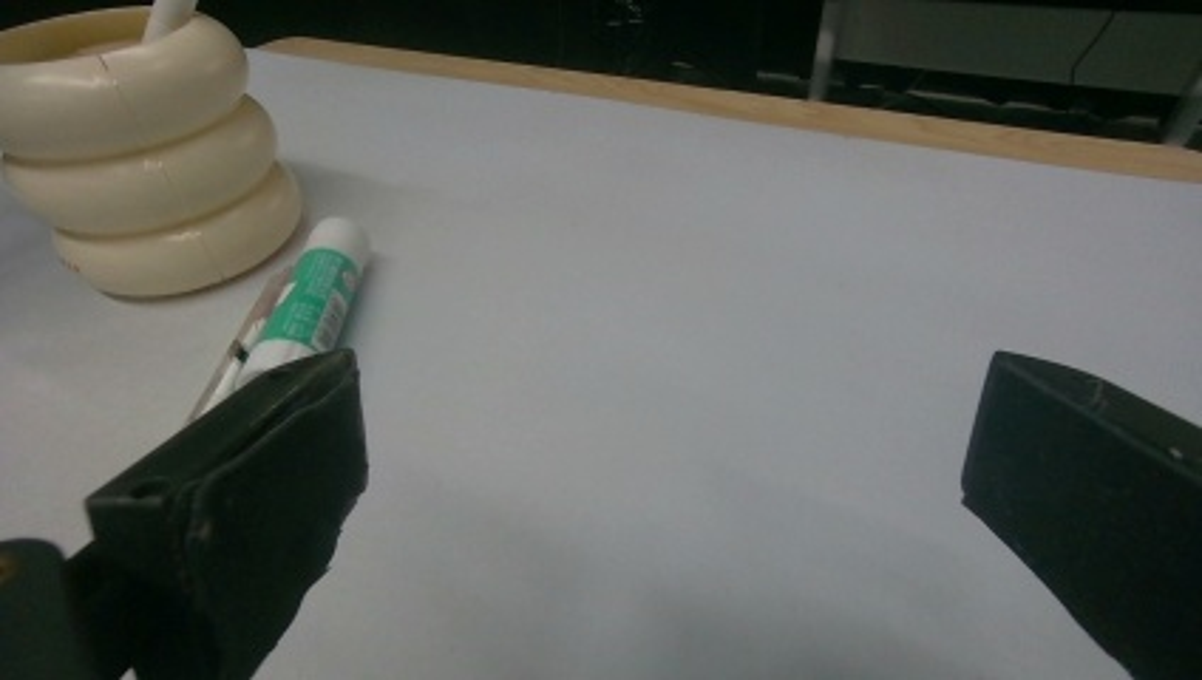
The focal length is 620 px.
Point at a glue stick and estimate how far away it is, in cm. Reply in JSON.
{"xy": [301, 330], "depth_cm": 21.9}
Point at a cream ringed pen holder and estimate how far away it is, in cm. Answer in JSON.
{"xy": [143, 168], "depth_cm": 23.5}
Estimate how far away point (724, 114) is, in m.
0.444
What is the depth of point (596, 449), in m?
0.201
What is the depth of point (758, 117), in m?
0.435
